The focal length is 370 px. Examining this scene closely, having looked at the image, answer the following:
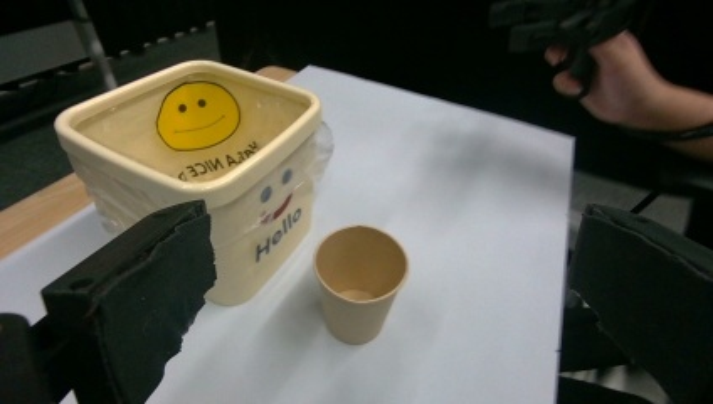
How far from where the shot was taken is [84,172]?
27.5 centimetres

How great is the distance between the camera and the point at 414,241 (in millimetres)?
406

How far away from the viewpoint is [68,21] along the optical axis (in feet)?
4.868

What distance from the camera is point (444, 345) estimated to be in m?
0.318

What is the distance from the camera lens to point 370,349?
12.25 inches

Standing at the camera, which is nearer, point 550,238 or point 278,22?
point 550,238

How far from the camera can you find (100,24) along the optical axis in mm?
1846

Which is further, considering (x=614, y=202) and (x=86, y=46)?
(x=86, y=46)

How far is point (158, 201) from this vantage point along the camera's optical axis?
0.802ft

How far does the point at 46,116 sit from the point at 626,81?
209.2 centimetres

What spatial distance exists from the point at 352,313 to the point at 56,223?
37.8 centimetres

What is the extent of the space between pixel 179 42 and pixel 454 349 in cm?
261.9

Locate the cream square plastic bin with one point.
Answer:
(189, 169)

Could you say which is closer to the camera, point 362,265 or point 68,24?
point 362,265

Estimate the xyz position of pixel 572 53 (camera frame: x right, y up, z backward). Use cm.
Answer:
(24.3, 16.8, -40.8)

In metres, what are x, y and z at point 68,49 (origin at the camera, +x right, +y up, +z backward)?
(-1.204, 0.637, -1.511)

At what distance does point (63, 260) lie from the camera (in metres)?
0.355

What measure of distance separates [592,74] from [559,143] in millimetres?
181
